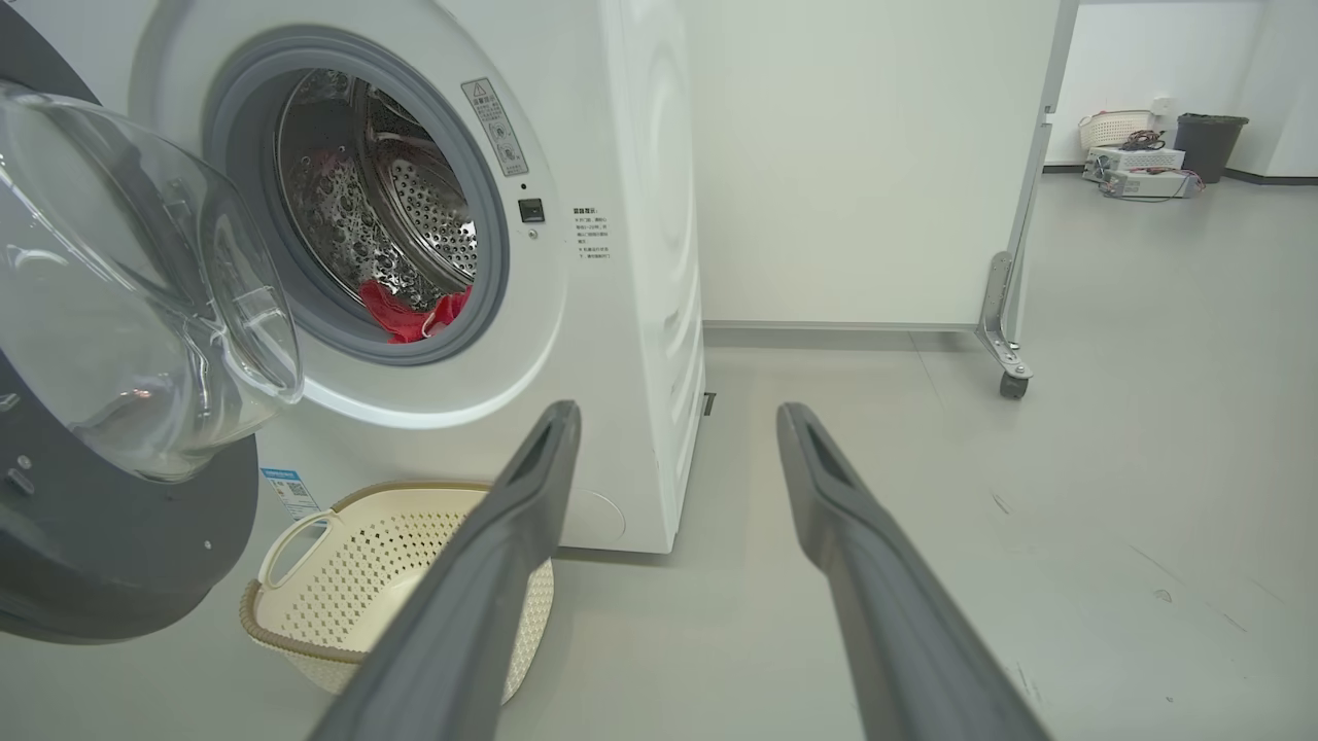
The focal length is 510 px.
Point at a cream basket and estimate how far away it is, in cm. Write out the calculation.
Location: (341, 629)
Edges: (281, 653), (404, 484)
Span in the image = sqrt((404 - 281)^2 + (653 - 484)^2) = 209 px
Actual span ≈ 23.1 cm
Distance = focal length * actual span / span in the image = 510 * 23.1 / 209 = 56.4 cm
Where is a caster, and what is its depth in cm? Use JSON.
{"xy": [1014, 386], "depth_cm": 92.6}
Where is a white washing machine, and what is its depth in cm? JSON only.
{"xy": [628, 258], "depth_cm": 45.4}
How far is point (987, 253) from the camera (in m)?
0.954
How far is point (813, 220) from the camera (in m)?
0.978
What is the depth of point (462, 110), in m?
0.420
